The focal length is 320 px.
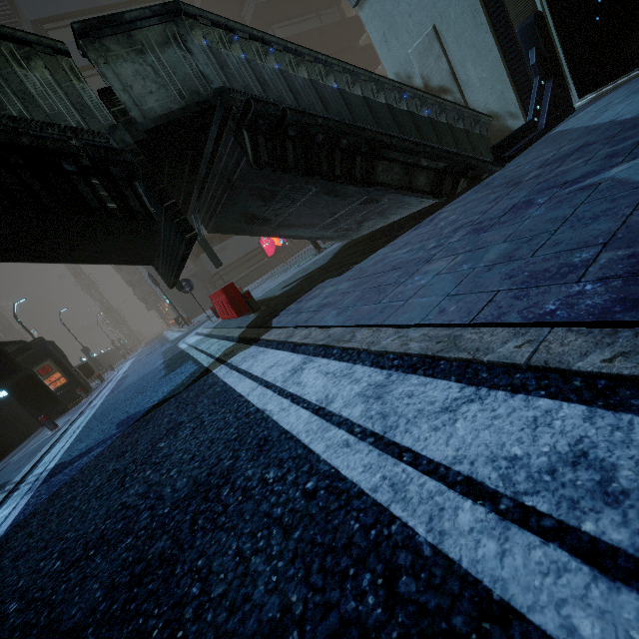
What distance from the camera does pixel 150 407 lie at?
506 cm

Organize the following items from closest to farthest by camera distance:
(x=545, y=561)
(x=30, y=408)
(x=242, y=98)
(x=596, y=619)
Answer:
(x=596, y=619)
(x=545, y=561)
(x=242, y=98)
(x=30, y=408)

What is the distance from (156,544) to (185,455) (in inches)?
34.9

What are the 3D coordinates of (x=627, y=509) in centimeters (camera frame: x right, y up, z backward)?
(77, -47, -80)

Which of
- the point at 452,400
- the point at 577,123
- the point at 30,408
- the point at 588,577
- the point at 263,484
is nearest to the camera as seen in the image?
the point at 588,577

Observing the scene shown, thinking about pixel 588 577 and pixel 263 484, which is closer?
pixel 588 577

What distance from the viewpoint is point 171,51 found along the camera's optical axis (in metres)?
4.01

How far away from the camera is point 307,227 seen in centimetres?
850

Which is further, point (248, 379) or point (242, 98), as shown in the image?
point (242, 98)

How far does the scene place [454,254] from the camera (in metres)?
3.16

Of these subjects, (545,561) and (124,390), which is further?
(124,390)

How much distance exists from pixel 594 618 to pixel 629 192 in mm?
2668

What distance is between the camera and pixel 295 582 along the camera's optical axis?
1116mm

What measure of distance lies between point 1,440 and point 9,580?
13875 mm

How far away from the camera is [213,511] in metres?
1.74

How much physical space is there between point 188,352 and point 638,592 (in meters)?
8.95

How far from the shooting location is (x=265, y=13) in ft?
86.8

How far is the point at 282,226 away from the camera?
27.2 feet

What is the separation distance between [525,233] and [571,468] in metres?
2.23

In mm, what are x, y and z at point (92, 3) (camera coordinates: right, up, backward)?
(-14652, 20384, -20609)

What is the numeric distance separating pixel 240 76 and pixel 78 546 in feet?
17.9

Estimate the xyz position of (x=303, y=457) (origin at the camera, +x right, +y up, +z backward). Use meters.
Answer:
(-0.09, -0.74, -1.72)

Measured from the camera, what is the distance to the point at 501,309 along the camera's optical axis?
5.96ft
